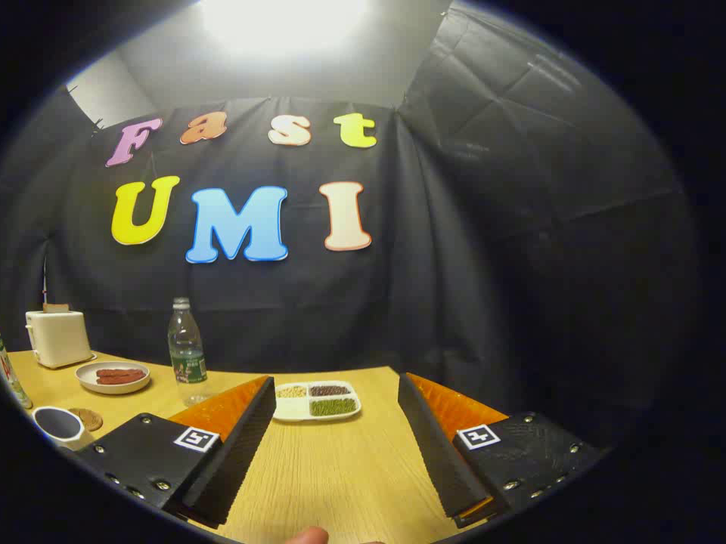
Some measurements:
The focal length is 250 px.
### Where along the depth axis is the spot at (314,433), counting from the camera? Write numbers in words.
Twenty-eight centimetres.

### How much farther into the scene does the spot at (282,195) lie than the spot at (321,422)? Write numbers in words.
Forty-nine centimetres.

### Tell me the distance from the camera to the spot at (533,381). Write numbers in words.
Fifty centimetres.

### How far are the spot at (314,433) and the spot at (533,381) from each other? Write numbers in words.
Sixty centimetres.

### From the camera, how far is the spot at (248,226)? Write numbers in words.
Seventy-four centimetres.

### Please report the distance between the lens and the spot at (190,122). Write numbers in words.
Seventy-one centimetres.

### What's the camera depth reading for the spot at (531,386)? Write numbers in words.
Fifty centimetres.

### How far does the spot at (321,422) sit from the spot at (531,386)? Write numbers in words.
Fifty-nine centimetres.

